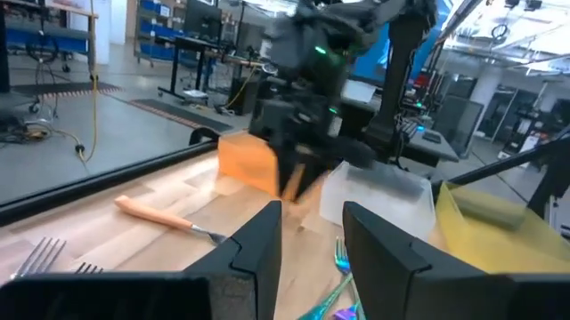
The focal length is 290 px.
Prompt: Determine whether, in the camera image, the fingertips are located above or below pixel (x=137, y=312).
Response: Above

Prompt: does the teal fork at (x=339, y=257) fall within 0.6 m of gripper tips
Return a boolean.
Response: True

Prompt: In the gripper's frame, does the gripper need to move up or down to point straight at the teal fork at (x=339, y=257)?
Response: Down

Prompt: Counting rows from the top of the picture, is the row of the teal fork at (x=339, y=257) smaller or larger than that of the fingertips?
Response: Larger

